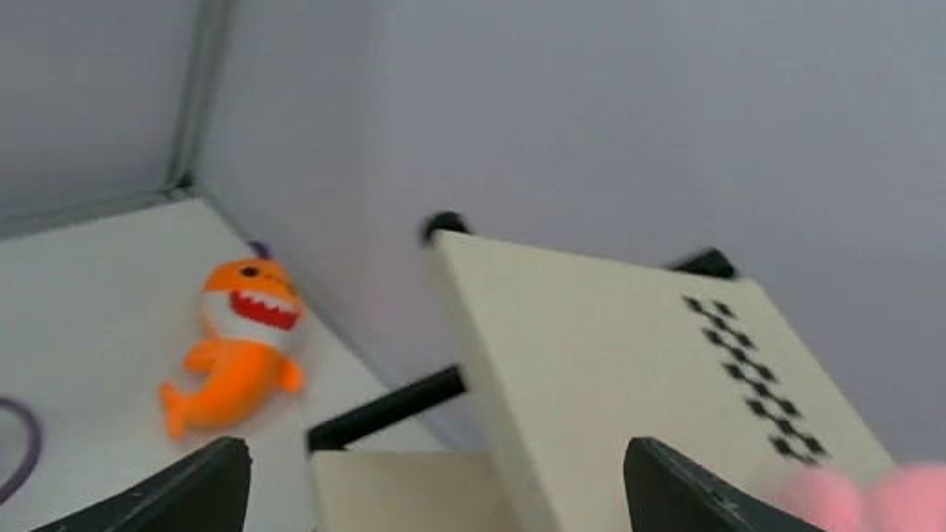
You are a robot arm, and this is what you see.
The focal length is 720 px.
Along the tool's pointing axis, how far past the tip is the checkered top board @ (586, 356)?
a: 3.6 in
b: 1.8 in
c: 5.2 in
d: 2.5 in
c

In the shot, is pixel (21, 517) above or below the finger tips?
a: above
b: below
b

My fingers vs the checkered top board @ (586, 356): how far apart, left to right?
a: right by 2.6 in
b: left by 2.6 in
a

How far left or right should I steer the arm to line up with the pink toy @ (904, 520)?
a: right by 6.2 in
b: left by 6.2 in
a

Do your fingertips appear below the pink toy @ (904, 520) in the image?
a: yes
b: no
b

